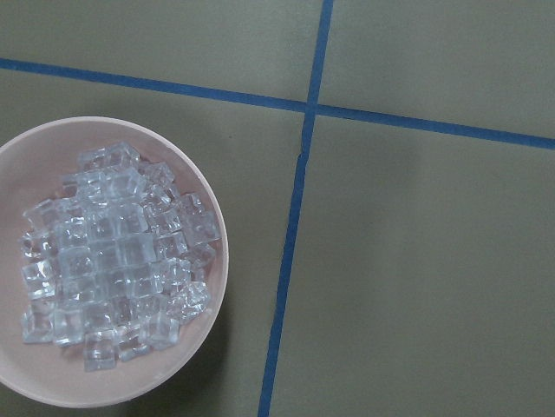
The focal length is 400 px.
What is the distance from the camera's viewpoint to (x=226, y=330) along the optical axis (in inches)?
14.53

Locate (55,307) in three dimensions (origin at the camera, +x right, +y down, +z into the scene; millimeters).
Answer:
(-177, 80, 319)

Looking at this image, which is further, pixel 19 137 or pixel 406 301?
pixel 406 301

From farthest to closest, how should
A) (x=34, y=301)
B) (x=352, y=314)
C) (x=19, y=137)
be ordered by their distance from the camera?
(x=352, y=314) → (x=34, y=301) → (x=19, y=137)

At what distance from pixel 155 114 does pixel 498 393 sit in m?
0.409

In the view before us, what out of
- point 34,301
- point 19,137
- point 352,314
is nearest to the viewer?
point 19,137

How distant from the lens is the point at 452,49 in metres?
0.383

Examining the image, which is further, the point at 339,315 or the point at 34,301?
the point at 339,315

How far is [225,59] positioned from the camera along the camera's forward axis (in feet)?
1.265

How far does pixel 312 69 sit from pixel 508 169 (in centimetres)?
20.7

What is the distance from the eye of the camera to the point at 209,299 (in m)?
0.319

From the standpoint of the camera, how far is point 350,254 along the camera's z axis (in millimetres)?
372

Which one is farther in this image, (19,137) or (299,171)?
(299,171)

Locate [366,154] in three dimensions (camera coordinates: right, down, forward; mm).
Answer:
(83, -50, 378)

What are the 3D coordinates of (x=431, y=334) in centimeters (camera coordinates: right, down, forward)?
(14.0, 11.7, 36.7)

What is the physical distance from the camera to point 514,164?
14.77 inches

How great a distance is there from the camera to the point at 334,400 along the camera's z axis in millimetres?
364

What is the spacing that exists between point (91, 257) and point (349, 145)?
0.245 meters

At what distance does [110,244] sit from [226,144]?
0.450 feet

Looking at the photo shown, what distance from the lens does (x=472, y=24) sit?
0.384 metres

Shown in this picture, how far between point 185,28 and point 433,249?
316 mm

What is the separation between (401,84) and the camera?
381 mm

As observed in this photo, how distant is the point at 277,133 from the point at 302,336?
7.50 inches
